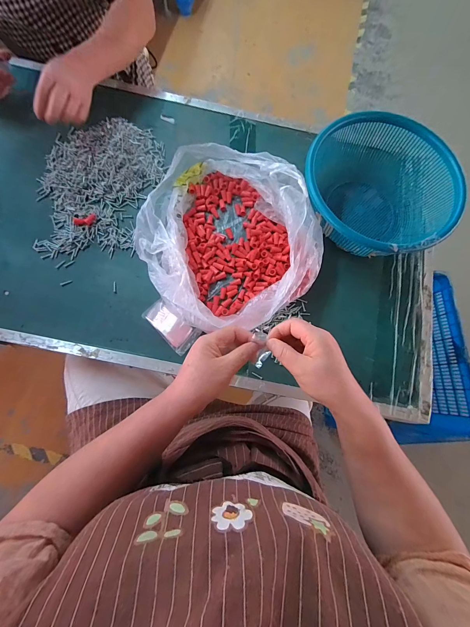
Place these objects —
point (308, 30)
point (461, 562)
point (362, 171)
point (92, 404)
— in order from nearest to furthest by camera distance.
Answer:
point (461, 562) < point (92, 404) < point (362, 171) < point (308, 30)

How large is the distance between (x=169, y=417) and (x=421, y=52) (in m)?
2.573

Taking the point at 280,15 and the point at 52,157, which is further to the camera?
the point at 280,15

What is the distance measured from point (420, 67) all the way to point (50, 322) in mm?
2443

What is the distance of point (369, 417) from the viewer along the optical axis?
0.299 meters

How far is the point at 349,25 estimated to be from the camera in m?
1.777

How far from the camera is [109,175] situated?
55.7cm

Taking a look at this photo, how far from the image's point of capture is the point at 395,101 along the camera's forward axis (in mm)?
1763

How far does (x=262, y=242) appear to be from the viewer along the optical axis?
55.3 centimetres

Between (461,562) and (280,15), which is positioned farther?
(280,15)

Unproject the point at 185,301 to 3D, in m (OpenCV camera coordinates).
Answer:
(-0.078, -0.018, 0.434)

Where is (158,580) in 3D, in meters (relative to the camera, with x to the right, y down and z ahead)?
(-0.048, 0.166, 0.173)

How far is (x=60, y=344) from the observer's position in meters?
0.503

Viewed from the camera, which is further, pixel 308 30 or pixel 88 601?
pixel 308 30

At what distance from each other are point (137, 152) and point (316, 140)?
360mm

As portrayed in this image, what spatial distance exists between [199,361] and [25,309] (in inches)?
15.33

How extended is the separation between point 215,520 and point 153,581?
0.176 ft

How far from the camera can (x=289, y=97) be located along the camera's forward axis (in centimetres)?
161.3

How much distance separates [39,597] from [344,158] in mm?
788

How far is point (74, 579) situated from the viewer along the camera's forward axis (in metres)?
0.179

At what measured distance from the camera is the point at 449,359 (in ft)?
3.443

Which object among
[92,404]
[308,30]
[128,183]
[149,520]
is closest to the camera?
[149,520]

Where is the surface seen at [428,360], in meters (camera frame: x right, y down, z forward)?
(0.371, 0.091, 0.534)
